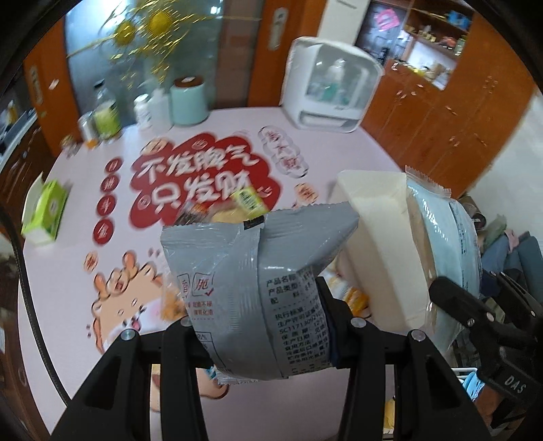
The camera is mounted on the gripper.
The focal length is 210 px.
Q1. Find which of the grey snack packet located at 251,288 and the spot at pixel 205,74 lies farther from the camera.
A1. the spot at pixel 205,74

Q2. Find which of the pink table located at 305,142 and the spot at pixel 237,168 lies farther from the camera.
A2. the pink table located at 305,142

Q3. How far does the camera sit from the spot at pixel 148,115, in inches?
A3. approx. 17 inches

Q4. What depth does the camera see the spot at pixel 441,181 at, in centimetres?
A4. approx. 132 centimetres

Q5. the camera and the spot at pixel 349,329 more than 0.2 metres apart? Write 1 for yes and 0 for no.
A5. 0

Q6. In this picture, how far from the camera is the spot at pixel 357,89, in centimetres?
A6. approx. 48 centimetres

